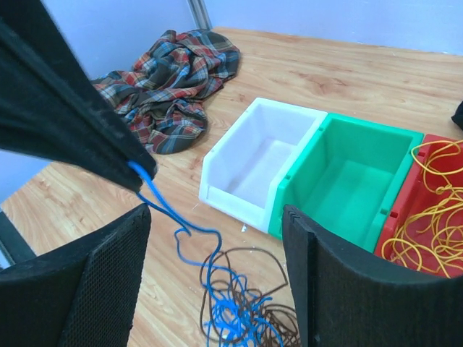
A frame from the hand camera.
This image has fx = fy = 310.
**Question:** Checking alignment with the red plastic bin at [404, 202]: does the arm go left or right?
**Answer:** right

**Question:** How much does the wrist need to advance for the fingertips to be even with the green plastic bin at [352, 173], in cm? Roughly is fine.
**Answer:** 21

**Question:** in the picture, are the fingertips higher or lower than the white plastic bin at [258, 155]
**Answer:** lower

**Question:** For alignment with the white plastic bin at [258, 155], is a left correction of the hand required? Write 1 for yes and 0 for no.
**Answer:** 0

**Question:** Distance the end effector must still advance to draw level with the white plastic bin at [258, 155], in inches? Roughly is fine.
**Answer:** 11

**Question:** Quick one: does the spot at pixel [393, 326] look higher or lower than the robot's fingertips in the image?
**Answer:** lower

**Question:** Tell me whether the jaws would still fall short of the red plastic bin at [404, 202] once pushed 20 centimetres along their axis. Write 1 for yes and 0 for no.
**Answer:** 0

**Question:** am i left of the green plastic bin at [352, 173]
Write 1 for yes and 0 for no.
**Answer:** 1

